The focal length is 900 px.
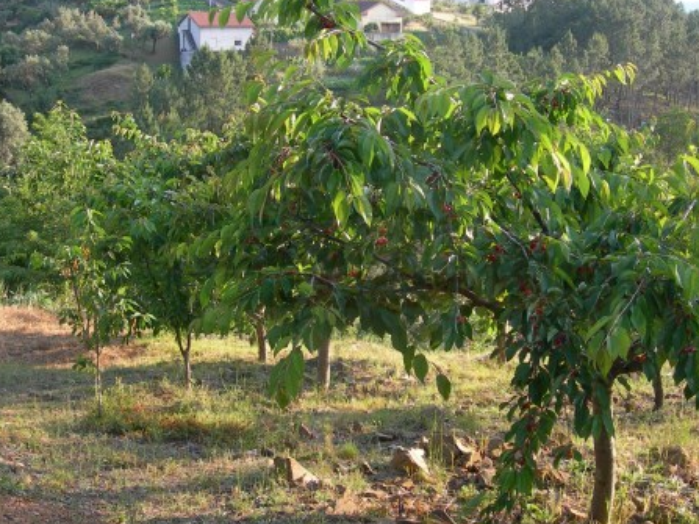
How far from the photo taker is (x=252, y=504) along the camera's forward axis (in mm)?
6217

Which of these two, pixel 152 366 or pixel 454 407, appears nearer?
pixel 454 407

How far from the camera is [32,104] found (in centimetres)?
5020

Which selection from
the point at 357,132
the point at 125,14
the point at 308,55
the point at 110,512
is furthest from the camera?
the point at 125,14

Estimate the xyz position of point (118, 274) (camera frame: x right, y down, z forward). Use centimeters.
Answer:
(-226, 12, 873)

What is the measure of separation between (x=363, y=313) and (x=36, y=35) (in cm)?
5923

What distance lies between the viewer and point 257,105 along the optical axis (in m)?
5.42

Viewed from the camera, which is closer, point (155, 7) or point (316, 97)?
point (316, 97)

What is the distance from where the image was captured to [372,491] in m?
6.62

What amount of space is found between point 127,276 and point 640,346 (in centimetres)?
576

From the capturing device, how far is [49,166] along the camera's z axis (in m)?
10.6

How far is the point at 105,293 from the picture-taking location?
27.9 feet

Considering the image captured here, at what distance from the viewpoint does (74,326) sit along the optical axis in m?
10.9

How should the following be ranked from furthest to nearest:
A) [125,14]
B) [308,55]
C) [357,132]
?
[125,14] > [308,55] > [357,132]

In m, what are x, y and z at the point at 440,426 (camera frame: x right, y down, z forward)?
(0.85, 1.55, 8.57)

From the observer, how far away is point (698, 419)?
8961 mm

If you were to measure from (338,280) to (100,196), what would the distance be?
4809mm

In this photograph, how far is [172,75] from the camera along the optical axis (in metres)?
51.2

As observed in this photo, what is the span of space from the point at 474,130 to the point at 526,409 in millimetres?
1390

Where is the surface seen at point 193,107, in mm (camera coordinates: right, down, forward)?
(-7635, -7559, 43537)

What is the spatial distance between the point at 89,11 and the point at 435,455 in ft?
223

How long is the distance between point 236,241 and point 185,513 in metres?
2.57

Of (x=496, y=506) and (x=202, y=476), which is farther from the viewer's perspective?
(x=202, y=476)
